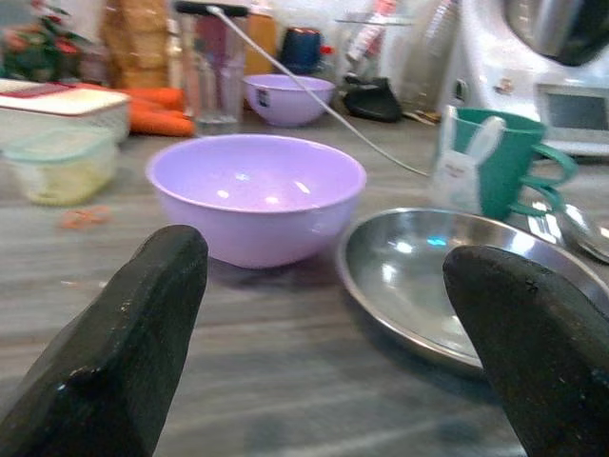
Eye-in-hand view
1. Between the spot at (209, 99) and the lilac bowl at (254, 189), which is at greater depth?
the spot at (209, 99)
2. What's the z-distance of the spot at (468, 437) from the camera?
16.7 centimetres
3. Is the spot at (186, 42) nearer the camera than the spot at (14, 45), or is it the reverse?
the spot at (186, 42)
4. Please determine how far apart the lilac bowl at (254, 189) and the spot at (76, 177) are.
14.9 centimetres
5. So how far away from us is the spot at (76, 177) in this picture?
31.7 centimetres
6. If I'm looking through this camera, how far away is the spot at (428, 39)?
70.6 centimetres
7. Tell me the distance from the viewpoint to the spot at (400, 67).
70.2 centimetres
